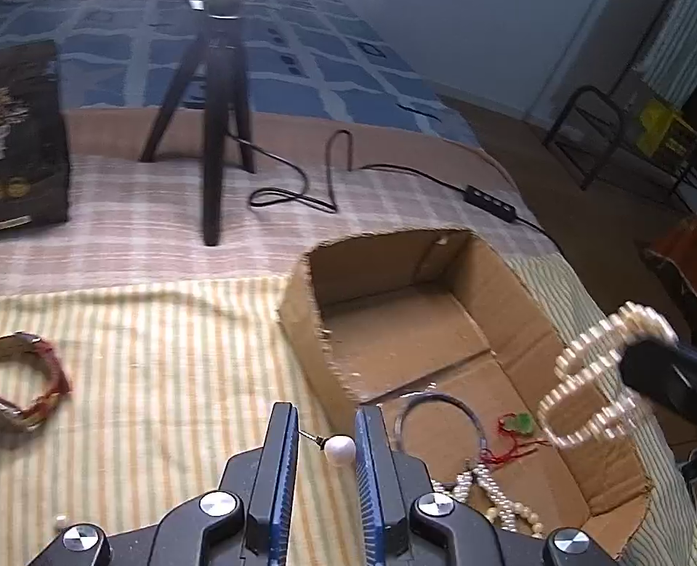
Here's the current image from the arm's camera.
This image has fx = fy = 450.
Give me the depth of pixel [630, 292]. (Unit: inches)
Approx. 51.0 in
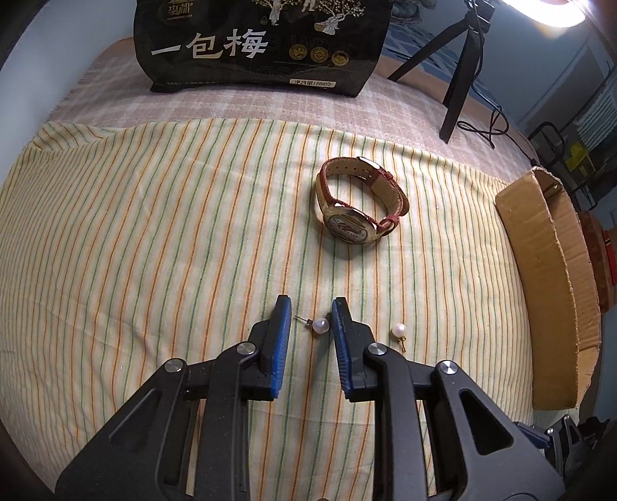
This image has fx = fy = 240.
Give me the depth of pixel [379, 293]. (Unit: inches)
Approx. 5.4 in
